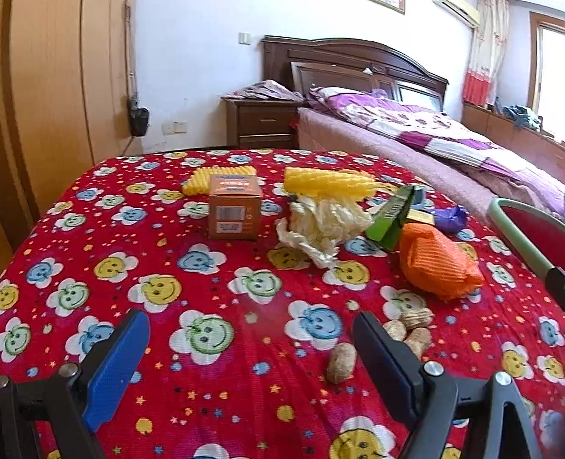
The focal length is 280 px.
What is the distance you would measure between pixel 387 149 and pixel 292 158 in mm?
786

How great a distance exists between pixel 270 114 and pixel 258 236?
1.578 metres

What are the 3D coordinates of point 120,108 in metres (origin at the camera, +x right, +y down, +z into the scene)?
(-0.742, -0.581, 1.036)

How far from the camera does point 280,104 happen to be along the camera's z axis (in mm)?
1627

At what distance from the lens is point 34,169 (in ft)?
1.074

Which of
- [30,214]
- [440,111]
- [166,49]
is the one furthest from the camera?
[440,111]

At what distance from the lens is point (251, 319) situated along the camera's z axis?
0.166 meters

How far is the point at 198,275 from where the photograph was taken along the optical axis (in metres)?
0.194

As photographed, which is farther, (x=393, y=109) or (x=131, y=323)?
(x=393, y=109)

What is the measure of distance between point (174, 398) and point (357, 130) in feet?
4.630

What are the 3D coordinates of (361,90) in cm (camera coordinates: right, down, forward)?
(66.4, -112.1, 196.9)

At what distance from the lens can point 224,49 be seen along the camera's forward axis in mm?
1590

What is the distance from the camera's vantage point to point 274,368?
0.137 meters

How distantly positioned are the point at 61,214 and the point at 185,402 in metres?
0.269

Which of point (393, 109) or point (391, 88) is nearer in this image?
point (393, 109)

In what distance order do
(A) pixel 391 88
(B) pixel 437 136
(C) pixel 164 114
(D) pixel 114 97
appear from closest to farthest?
(D) pixel 114 97 < (B) pixel 437 136 < (C) pixel 164 114 < (A) pixel 391 88

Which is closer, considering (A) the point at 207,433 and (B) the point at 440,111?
(A) the point at 207,433

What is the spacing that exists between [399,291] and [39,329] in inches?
10.55

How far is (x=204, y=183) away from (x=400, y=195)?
21.1 centimetres

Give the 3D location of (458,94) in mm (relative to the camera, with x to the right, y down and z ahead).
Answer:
(2160, -1612, 2522)

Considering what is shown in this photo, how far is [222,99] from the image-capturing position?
5.679 feet

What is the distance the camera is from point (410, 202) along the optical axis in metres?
0.233

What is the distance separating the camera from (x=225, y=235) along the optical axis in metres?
0.232
